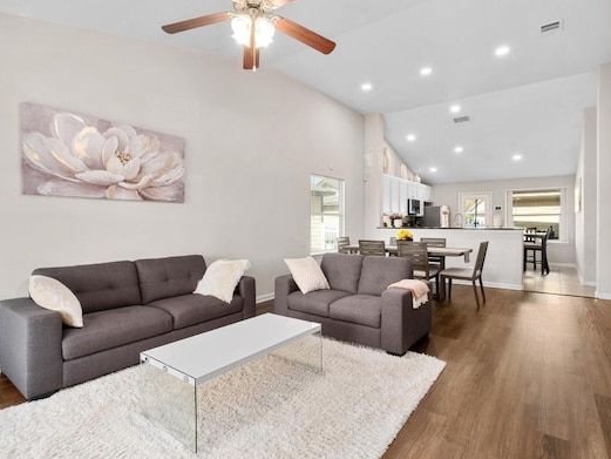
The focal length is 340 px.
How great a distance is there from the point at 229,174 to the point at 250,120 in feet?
2.97

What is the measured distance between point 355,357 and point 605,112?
5.30 meters

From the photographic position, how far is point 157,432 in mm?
1935

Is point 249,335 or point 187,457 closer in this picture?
point 187,457

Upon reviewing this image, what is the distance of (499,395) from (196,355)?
209 centimetres

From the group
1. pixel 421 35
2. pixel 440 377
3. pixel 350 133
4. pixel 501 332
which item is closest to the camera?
pixel 440 377

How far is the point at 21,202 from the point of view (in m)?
2.88

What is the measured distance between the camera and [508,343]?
11.0ft

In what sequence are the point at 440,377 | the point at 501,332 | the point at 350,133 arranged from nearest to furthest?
the point at 440,377 → the point at 501,332 → the point at 350,133

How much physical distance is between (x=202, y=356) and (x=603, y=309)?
520 cm

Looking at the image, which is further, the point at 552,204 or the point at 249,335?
the point at 552,204

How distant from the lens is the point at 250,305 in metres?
3.73

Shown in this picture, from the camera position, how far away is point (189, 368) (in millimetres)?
1939

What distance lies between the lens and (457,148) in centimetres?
880

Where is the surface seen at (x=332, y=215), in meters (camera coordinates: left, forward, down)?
(-0.54, 6.83, -0.28)

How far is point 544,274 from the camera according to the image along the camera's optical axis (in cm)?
751

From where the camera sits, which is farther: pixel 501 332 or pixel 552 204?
pixel 552 204

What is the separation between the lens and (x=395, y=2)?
357cm

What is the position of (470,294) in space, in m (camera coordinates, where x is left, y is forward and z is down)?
(-2.68, 5.51, 1.04)

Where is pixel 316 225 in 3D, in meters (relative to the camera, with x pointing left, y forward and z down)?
(-0.20, 6.35, -0.07)

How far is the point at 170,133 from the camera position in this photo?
3925mm

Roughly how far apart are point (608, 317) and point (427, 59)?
13.6 feet

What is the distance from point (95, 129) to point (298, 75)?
3.42 meters
